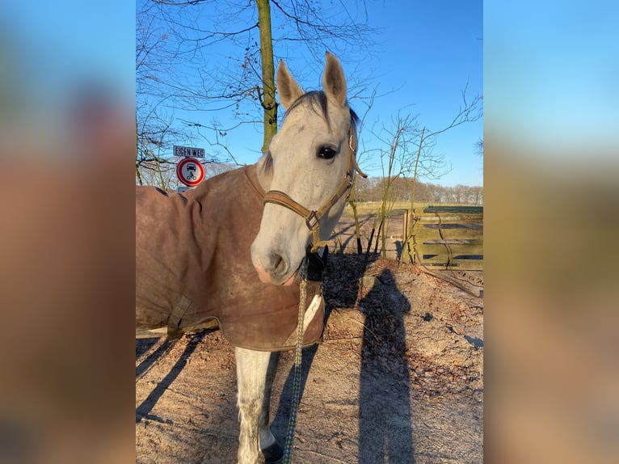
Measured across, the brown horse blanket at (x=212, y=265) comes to 95.0 centimeters.
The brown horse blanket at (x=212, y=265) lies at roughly 153.0 centimeters from the camera.
